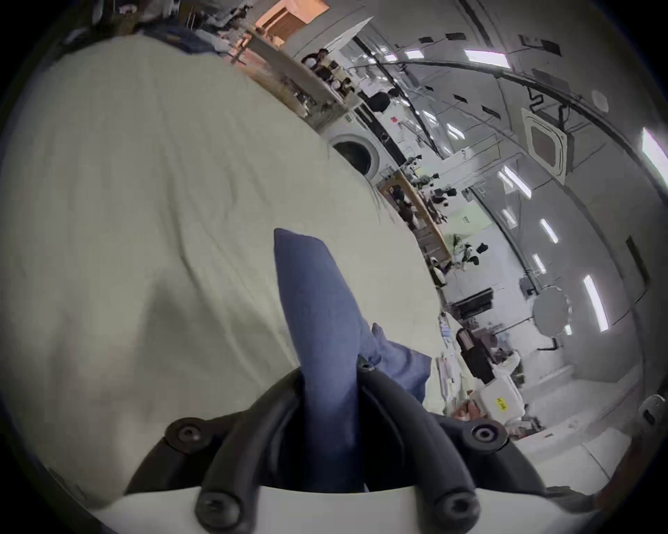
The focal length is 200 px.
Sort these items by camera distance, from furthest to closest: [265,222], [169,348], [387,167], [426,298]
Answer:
[387,167]
[426,298]
[265,222]
[169,348]

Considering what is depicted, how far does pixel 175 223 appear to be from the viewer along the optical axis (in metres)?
0.17

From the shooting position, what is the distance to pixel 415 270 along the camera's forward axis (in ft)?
3.06

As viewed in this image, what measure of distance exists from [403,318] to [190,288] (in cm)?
53.4

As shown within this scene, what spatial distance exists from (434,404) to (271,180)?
77.1 centimetres

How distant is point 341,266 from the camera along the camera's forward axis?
406mm

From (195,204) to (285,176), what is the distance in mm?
232

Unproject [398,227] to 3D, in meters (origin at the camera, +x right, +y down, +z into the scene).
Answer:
(0.342, -0.214, 1.015)

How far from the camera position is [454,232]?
178.94 inches

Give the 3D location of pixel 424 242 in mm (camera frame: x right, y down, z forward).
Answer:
(2420, -668, 4947)

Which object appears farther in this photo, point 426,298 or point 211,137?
point 426,298

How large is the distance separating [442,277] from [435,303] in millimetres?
3476

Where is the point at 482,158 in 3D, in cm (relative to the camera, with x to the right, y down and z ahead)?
(504.8, -373.7, 484.2)

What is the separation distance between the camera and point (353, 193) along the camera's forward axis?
0.70 metres

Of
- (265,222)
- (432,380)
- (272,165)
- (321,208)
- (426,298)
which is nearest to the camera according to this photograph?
(265,222)

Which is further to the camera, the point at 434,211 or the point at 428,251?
the point at 428,251

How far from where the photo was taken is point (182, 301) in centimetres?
15.3

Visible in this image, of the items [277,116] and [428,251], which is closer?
[277,116]

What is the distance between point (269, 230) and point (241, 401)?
9.15 inches

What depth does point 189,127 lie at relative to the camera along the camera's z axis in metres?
0.22

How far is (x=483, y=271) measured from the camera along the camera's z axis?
4310 millimetres

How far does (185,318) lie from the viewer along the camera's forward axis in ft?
0.49

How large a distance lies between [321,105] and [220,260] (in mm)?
1513
